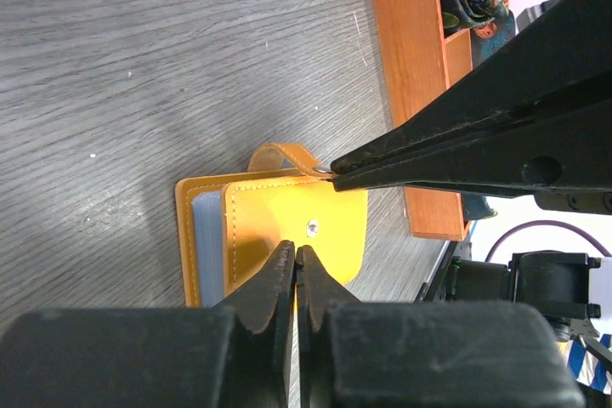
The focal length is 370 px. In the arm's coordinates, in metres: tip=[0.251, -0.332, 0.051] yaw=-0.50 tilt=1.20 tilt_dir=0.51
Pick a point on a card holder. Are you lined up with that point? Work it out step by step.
Card holder: at (274, 204)
Where the gripper would land if it went straight down: (230, 246)
Gap right in the image ≈ -0.006 m, after correcting for the viewing angle (in raw pixels, the point is right of the landing spot)
Gap up in the image ≈ 0.018 m
Image right, in the arm's axes = (cos(yaw), sin(yaw)) = (cos(-0.50), sin(-0.50)) = (0.878, -0.479)
Image up, in the arm's axes = (-sin(yaw), cos(yaw)) = (0.479, 0.878)
Move = gap right × image right + gap up × image up = -0.006 × (0.878, -0.479) + 0.018 × (0.479, 0.878) = (0.003, 0.019) m
New position = tip + move = (0.251, -0.332) + (0.003, 0.019) = (0.254, -0.313) m
Distance to move = √(0.003² + 0.019²) = 0.019 m
Lined up (within 0.02 m)? 0.019 < 0.02, so yes
